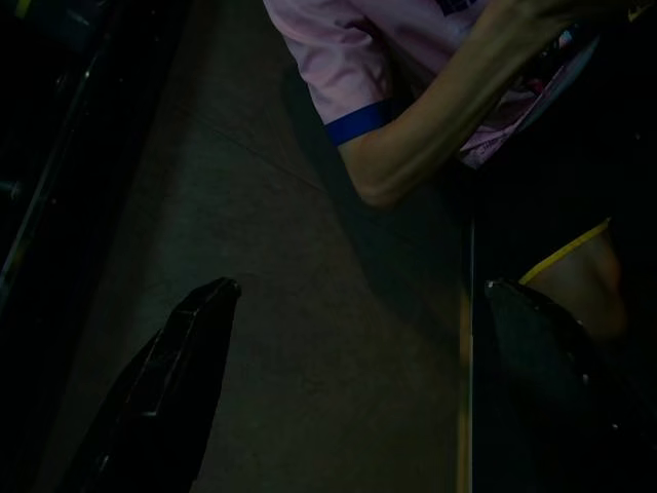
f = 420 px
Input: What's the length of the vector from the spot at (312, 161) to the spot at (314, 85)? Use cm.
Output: 20
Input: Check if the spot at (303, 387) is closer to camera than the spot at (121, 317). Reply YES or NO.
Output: NO
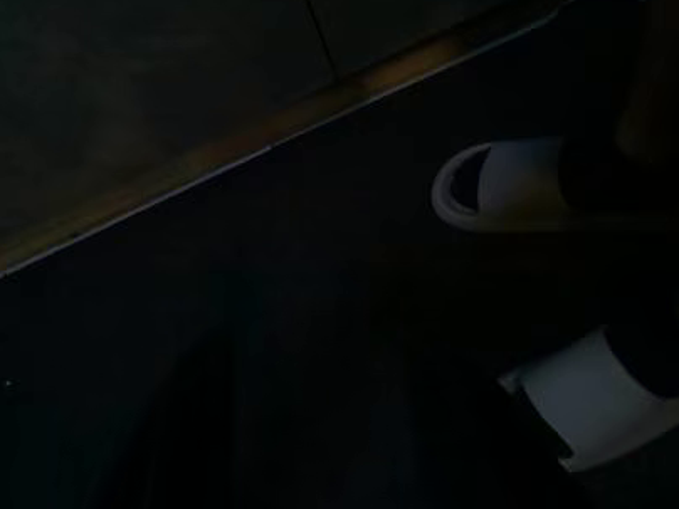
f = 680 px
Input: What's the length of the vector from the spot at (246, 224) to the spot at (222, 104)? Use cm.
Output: 14
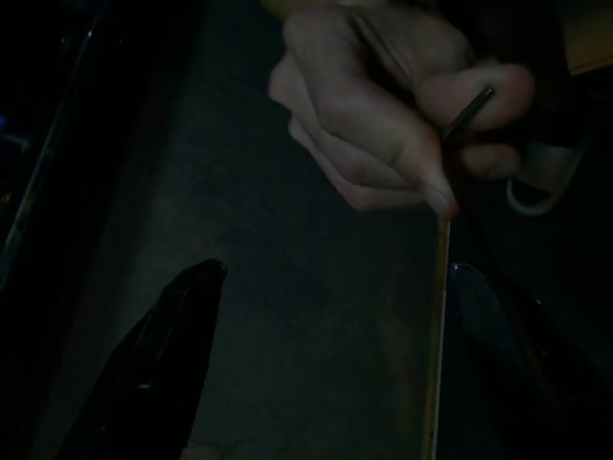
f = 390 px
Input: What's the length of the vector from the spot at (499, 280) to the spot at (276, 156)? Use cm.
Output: 51
